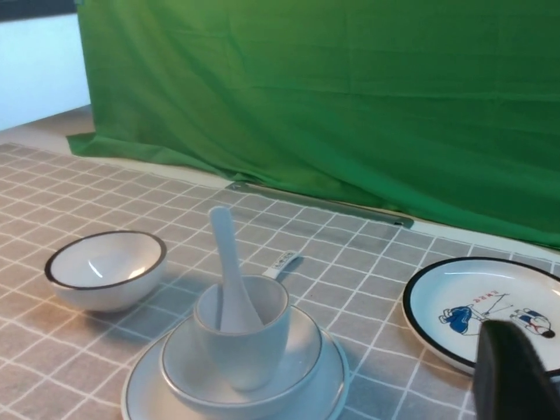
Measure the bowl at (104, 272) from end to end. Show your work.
Physical size ≈ 11.1 cm
Edge pixels: (44, 270), (163, 270)
Apparent size = 163 - 44 = 119 px
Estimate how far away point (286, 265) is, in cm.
62.2
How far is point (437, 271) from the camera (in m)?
0.581
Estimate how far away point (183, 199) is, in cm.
77.0
